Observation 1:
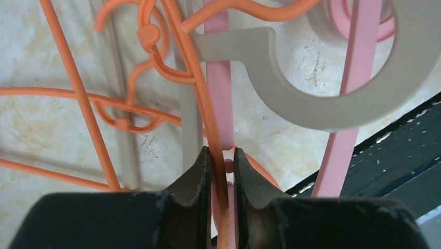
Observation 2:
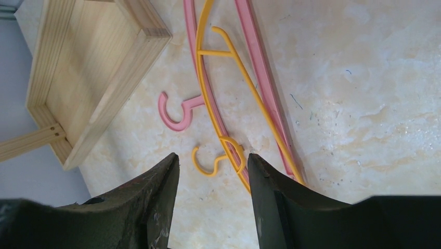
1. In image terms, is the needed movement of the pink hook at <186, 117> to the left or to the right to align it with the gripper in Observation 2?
Right.
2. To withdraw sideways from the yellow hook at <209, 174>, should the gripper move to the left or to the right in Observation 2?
Right.
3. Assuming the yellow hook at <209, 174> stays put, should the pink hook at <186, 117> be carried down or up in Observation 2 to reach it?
Down.
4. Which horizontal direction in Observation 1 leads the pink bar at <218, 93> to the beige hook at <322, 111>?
Right.
